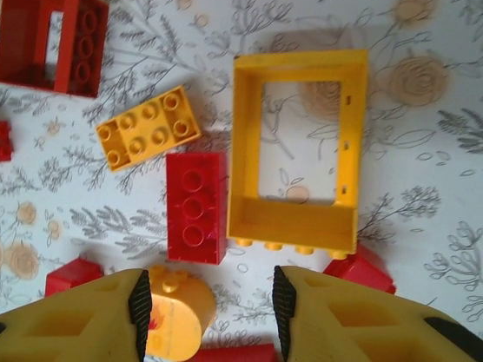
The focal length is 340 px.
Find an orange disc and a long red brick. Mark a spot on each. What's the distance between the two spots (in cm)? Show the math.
Orange disc: pixel (178, 319), depth ≈ 19.1 cm
Long red brick: pixel (195, 205), depth ≈ 19.6 cm
Offset across the image ≈ 6.5 cm
Depth offset = 19.6 - 19.1 = 0.5 cm
Distance = √(offset across the image² + depth offset²) = √(6.5² + 0.5²) = 6.5 cm
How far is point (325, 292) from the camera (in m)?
0.073
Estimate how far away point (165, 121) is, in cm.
19.9
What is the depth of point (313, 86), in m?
0.193
